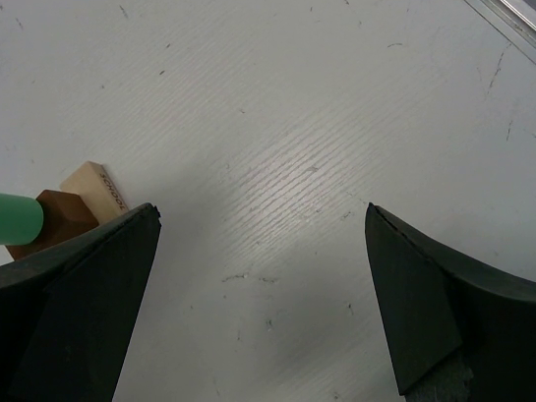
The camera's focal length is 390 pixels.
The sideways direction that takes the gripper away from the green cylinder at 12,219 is right.
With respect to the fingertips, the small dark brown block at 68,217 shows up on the left side of the frame.
